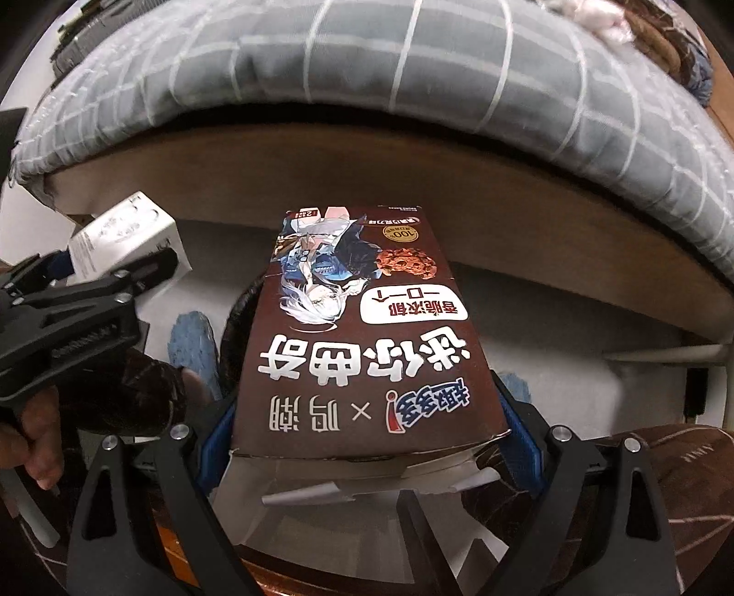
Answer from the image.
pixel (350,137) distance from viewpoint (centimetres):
18
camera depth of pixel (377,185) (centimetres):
22
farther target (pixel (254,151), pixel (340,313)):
pixel (254,151)
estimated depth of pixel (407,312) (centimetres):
11
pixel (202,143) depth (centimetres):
19
